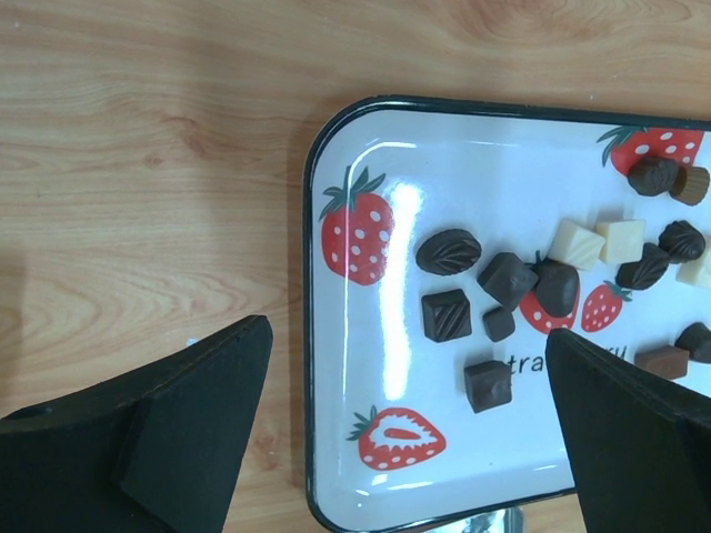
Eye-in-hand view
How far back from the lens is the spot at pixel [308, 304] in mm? approximately 260 mm
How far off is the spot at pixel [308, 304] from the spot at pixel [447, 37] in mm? approximately 158 mm
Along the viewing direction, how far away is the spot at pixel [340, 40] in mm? approximately 237 mm
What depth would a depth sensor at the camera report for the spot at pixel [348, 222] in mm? approximately 258 mm
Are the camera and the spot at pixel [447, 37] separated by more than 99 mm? yes
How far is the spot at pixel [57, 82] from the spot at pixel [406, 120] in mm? approximately 155 mm
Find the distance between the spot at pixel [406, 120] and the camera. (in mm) approximately 242 mm
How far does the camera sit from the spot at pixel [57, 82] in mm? approximately 221 mm
